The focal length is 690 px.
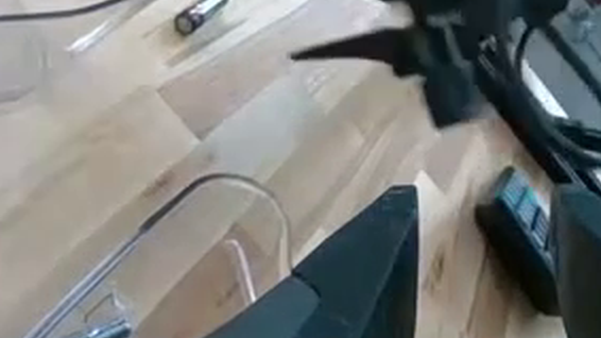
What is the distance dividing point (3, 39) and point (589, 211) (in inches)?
12.86

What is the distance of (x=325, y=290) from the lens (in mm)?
73

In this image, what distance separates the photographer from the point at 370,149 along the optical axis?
0.522 metres

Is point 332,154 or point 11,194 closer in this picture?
point 11,194

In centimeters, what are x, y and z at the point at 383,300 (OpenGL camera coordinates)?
(0.9, -1.3, -7.2)

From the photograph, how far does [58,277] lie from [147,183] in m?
0.069

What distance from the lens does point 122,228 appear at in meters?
0.351

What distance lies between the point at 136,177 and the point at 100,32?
3.44 inches

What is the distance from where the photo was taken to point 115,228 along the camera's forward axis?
348 millimetres

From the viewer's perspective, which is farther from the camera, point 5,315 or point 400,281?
point 5,315

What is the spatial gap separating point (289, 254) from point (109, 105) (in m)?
0.129

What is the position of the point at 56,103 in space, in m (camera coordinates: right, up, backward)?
(-0.116, 0.033, -0.358)

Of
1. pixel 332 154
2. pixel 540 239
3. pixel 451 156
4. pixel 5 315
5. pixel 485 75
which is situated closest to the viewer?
pixel 5 315

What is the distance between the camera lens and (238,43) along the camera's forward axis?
1.562 feet

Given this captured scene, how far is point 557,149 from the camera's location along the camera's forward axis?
73.0cm

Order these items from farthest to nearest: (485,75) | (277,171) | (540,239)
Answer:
(485,75) > (540,239) > (277,171)

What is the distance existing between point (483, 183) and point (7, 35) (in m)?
0.412

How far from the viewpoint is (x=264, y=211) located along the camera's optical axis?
1.371 feet

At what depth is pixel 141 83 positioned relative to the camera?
40.1cm

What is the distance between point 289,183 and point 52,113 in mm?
147

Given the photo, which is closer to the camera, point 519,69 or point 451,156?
point 451,156

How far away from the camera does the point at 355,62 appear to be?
0.566 m

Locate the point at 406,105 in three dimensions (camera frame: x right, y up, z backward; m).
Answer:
(0.093, 0.055, -0.592)
